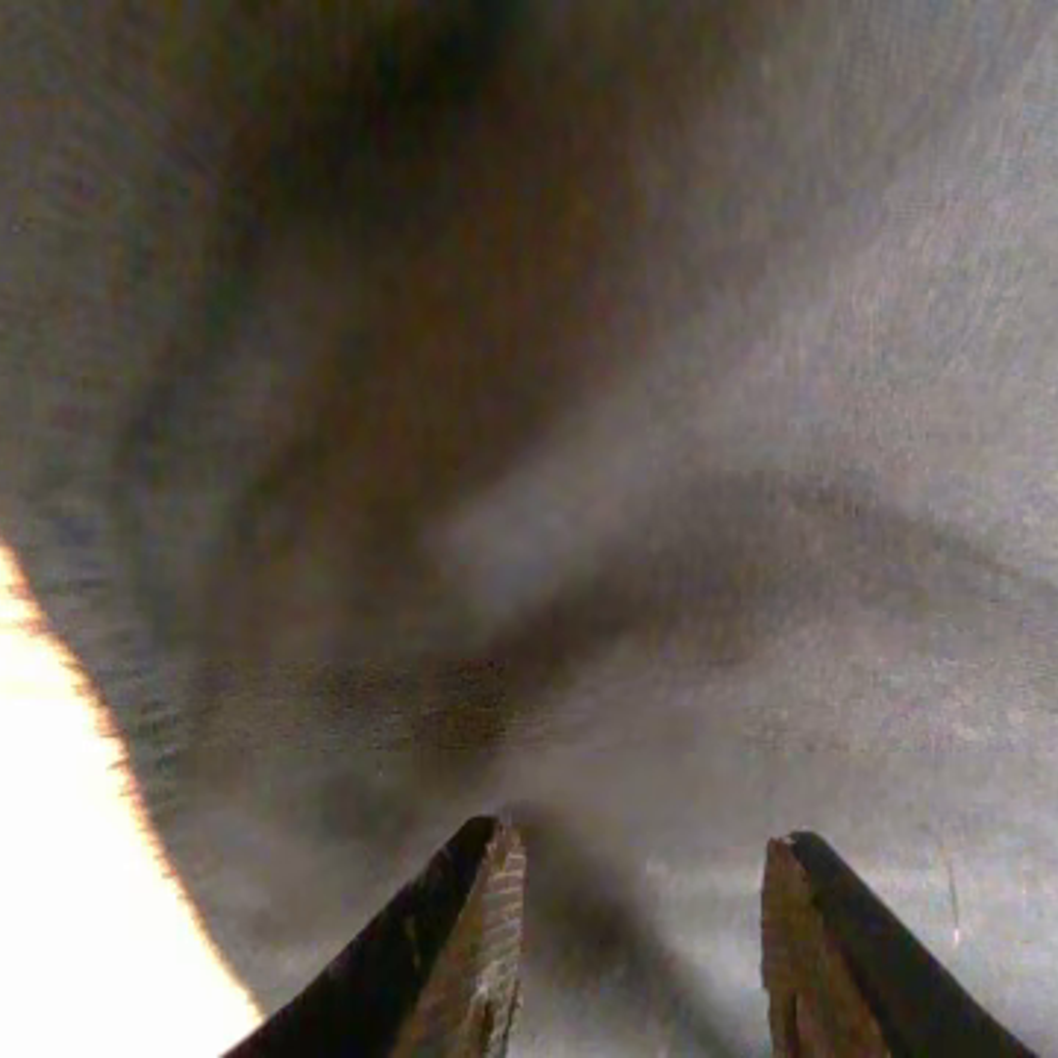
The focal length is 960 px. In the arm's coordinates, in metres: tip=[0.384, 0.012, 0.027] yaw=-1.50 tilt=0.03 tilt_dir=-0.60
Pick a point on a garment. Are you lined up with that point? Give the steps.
Garment: at (700, 427)
Spot straight below the gripper: (638, 669)
Offset right in the picture ~ 0.006 m
Offset up in the picture ~ 0.035 m
Picture right, in the arm's axes = (cos(yaw), sin(yaw)) = (cos(-1.50), sin(-1.50)) = (0.071, -0.997)
Picture up, in the arm's axes = (-sin(yaw), cos(yaw)) = (0.997, 0.071)
Move = offset right * picture right + offset up * picture up = 0.006 * (0.071, -0.997) + 0.035 * (0.997, 0.071) = (0.035, -0.003) m
Goal = tip + move = (0.384, 0.012) + (0.035, -0.003) = (0.419, 0.009) m
Distance to move = sqrt(0.035**2 + (-0.003)**2) = 0.035 m
Lined up (within 0.02 m)? 0.035 >= 0.02, so no
